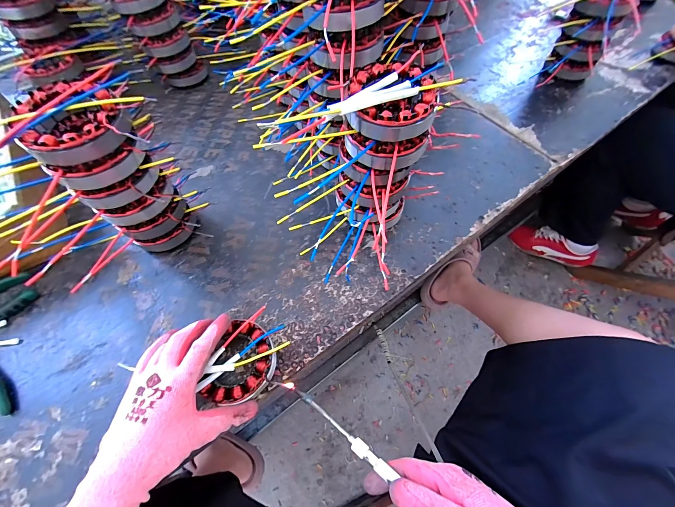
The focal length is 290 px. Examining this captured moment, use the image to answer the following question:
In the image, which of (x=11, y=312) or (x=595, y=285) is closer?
(x=11, y=312)

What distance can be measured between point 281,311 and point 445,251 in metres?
0.237

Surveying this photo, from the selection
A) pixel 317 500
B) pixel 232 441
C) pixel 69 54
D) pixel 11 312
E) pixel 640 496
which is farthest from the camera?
pixel 317 500

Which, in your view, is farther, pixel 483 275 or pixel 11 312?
pixel 483 275

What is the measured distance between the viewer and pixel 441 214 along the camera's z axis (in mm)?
435

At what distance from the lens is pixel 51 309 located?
366mm

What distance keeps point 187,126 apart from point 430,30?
17.42 inches

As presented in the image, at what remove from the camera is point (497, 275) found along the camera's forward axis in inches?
37.87

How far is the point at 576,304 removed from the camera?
90.4 centimetres

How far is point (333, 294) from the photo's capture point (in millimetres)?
377

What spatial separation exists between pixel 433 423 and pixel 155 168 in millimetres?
855

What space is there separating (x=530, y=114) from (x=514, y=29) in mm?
328

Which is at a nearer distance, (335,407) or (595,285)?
(335,407)

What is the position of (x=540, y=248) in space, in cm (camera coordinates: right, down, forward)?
(67.3, -1.5, 96.0)

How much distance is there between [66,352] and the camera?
1.122 ft

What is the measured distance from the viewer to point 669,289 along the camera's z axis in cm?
72.4

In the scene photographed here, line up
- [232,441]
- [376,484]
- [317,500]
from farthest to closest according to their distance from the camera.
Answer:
[317,500], [232,441], [376,484]

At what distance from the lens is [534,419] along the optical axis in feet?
1.388

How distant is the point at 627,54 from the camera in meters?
0.612

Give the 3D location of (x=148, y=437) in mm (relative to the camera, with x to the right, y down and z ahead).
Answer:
(-152, 148, 232)

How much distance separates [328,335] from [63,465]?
0.967 ft

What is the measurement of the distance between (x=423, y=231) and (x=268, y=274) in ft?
0.752

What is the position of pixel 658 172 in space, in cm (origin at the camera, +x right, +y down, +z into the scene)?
(71.5, -18.1, 64.4)
